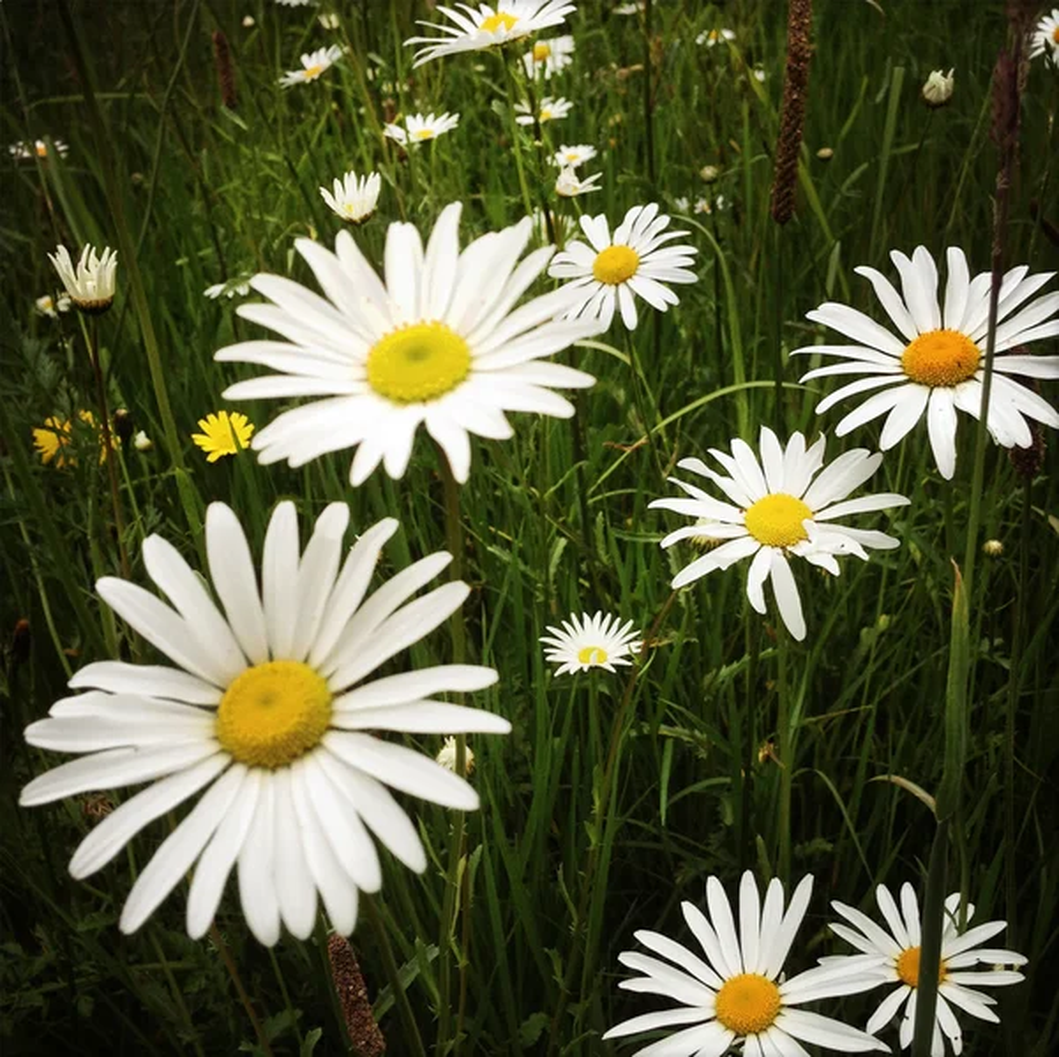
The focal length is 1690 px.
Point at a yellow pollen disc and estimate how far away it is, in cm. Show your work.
Pixel: (274, 713)
Opposite edges: (225, 749), (323, 680)
Size in pixels = sqrt((323 - 225)^2 + (749 - 680)^2) = 120 px
True size: about 1.5 cm
Distance = focal length * true size / size in pixels = 1690 * 1.5 / 120 = 21.1 cm
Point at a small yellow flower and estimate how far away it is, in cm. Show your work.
Pixel: (62, 440)
Opposite edges: (36, 447), (99, 431)
Size in pixels = sqrt((99 - 36)^2 + (447 - 431)^2) = 65 px
True size: about 1.5 cm
Distance = focal length * true size / size in pixels = 1690 * 1.5 / 65 = 39.0 cm
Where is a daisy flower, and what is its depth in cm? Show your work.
Pixel: (263, 722)
Opposite edges: (122, 930), (429, 556)
Size in pixels = sqrt((429 - 122)^2 + (930 - 556)^2) = 484 px
True size: about 5.8 cm
Distance = focal length * true size / size in pixels = 1690 * 5.8 / 484 = 20.3 cm
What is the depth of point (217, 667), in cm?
21.2
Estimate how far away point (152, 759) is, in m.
0.202
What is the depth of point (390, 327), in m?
0.221
